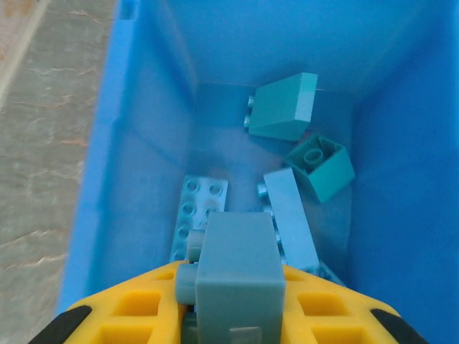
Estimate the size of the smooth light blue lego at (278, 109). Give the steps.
Real span ≈ 4.2 cm
Edges: (274, 137), (284, 79)
Span in pixels = √((284 - 274)² + (137 - 79)²) = 59 px
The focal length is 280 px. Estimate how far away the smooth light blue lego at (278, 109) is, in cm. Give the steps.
Distance = focal length × real span / span in pixels = 280 × 4.2 / 59 = 19.9 cm
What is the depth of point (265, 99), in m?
0.198
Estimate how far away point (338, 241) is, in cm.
20.0
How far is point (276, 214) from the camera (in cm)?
17.6
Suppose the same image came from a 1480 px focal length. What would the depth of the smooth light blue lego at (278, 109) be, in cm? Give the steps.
Distance = focal length × real span / span in pixels = 1480 × 4.2 / 59 = 105.4 cm
